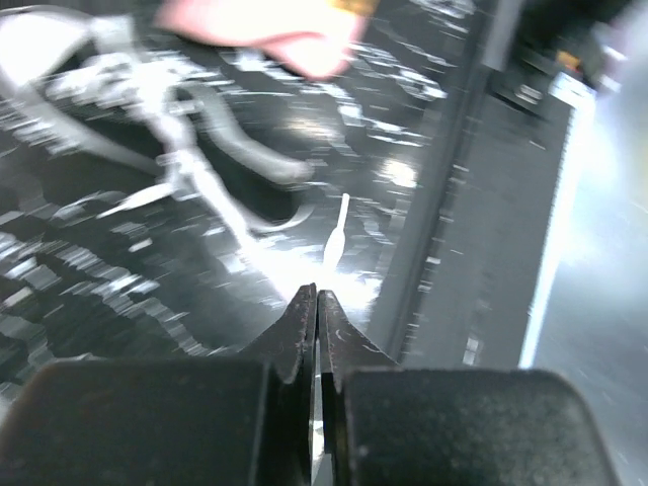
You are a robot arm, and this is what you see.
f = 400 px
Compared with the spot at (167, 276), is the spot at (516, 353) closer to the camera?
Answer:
No
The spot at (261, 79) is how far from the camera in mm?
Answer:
The range from the camera to the spot at (261, 79) is 354 mm.
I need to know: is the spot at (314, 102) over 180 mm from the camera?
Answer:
Yes
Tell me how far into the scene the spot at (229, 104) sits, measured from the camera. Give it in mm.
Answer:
From the lens, the spot at (229, 104) is about 343 mm away.
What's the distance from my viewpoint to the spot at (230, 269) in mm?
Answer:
Looking through the camera, the spot at (230, 269) is about 325 mm away.
